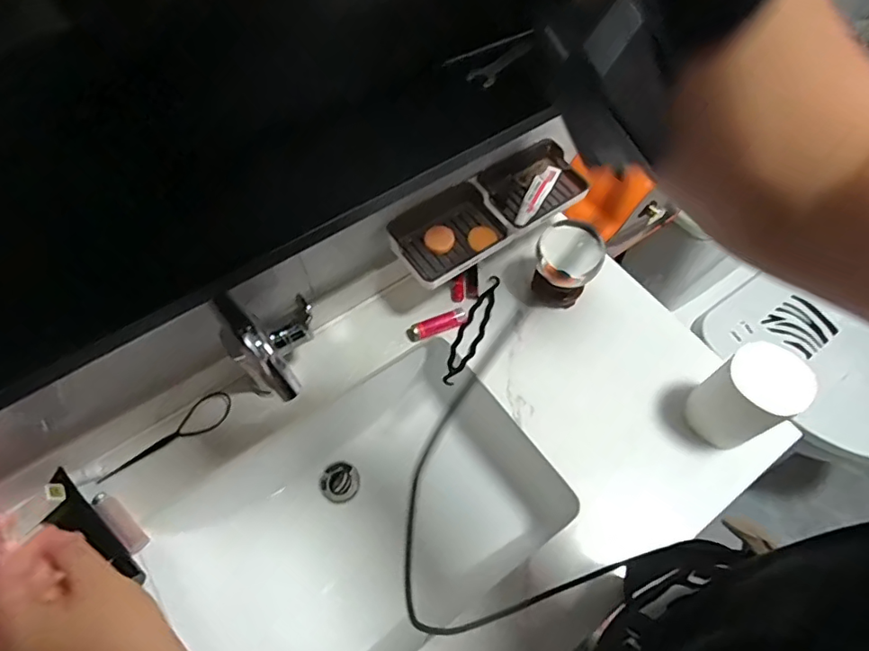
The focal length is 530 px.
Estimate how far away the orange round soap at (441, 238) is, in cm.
70.3
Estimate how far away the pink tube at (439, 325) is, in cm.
73.1
